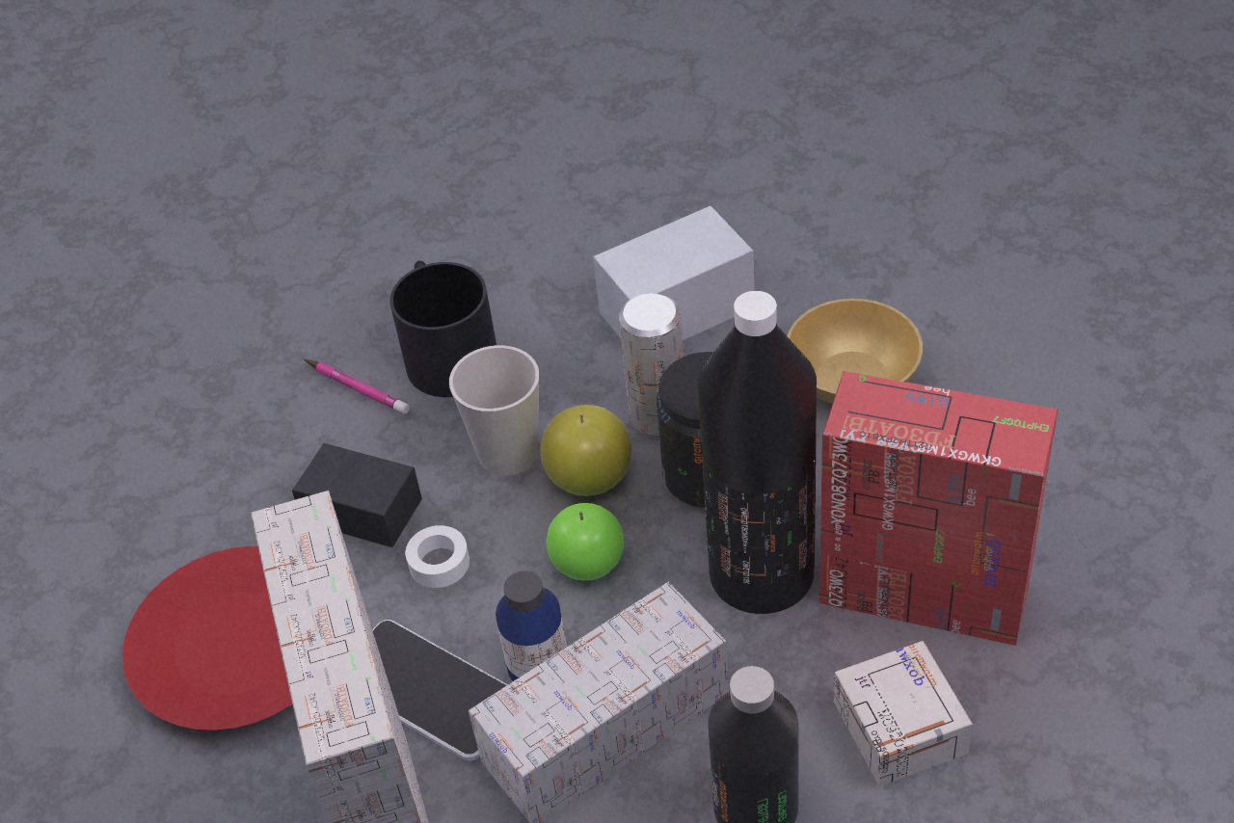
more distant of the spot at pixel <690, 692> / the mug at <439, 306>: mug at <439, 306>
sensor-to-pen at <360, 386> distance (centimetres): 162
the spot at pixel <674, 99> depth estimate (centimetres): 189
the box at <335, 668> camera range (centimetres): 104
